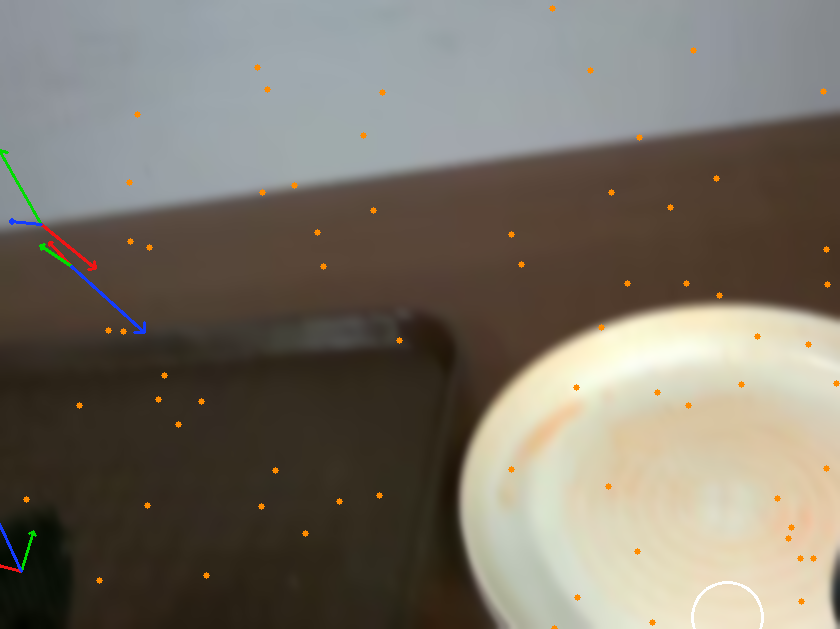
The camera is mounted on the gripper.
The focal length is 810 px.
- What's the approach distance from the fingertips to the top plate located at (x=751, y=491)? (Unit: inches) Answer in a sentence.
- The approach depth from the fingertips to the top plate located at (x=751, y=491) is about 6.3 inches.
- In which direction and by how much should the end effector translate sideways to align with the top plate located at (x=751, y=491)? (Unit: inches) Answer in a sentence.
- Measured left/right from the fingertips, the top plate located at (x=751, y=491) sits 4.3 inches to the right.
